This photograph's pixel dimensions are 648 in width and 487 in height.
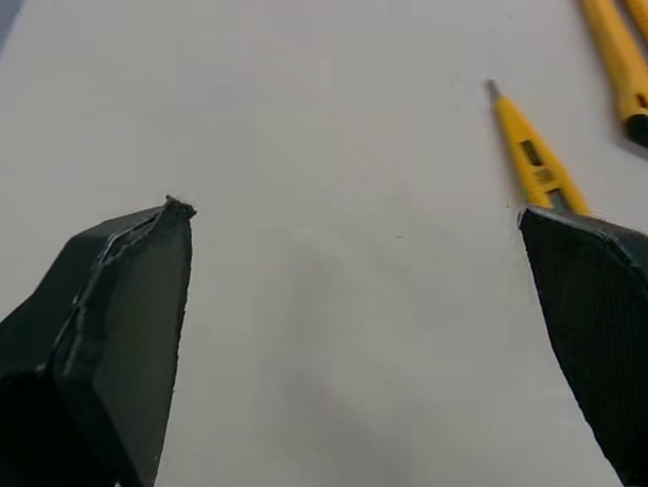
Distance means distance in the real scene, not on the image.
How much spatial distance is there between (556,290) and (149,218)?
0.234 feet

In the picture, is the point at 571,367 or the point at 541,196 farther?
the point at 541,196

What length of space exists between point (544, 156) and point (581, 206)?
30 mm

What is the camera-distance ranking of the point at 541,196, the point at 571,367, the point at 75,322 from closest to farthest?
the point at 75,322 → the point at 571,367 → the point at 541,196

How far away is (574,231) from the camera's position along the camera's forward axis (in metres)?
0.078

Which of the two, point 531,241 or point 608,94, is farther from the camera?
point 608,94

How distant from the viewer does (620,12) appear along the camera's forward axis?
269 mm

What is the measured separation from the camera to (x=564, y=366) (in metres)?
0.083

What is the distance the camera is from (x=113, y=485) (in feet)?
0.212

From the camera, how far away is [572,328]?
0.260 feet

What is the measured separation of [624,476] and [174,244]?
79mm

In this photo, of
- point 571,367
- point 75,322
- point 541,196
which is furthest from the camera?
point 541,196

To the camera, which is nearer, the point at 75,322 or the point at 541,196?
the point at 75,322

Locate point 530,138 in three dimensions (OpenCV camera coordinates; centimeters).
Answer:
(9.6, -4.9, 22.2)

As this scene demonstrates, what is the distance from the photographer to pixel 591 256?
0.073 metres

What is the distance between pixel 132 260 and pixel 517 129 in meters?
0.205

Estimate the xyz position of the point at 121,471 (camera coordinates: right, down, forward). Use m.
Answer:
(-0.026, 0.030, 0.063)

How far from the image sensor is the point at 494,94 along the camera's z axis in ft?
0.806

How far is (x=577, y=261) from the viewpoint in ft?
0.254

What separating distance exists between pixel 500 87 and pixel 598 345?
207 mm

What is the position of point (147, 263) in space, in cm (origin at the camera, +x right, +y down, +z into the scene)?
(-2.6, 0.3, 7.1)

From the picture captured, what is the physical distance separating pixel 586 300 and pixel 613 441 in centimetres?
2.1

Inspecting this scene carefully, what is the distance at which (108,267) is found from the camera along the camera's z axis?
0.064 metres
